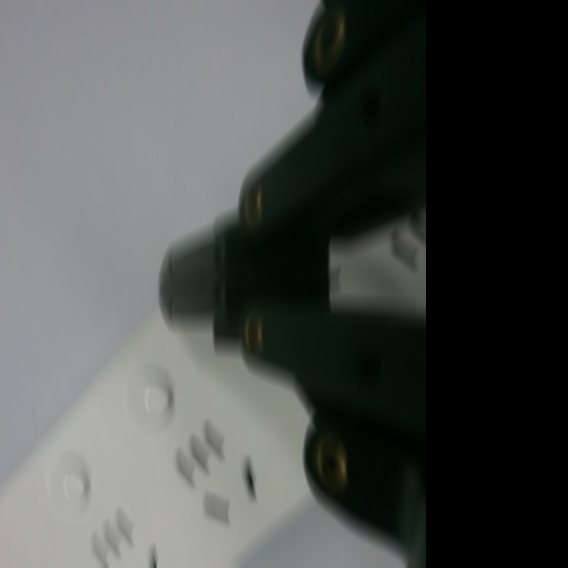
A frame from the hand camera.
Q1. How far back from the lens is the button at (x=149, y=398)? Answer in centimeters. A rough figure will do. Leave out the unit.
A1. 11

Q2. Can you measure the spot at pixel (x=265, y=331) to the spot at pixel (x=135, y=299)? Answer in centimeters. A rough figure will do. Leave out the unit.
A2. 9

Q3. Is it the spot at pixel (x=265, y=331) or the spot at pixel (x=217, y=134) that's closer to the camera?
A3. spot at pixel (x=265, y=331)

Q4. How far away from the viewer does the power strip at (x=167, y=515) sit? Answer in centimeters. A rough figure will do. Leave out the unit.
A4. 11

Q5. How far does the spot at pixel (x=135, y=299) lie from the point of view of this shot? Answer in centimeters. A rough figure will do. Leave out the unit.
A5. 16

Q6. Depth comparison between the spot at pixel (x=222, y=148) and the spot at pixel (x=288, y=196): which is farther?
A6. spot at pixel (x=222, y=148)

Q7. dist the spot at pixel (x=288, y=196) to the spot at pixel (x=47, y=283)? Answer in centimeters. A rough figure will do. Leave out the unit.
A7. 14

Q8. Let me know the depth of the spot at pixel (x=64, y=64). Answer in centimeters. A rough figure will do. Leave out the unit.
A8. 18

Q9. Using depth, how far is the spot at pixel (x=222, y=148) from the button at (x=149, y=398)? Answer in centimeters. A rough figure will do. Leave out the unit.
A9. 9

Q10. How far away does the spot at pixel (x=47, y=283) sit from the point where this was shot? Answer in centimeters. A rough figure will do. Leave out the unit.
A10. 17

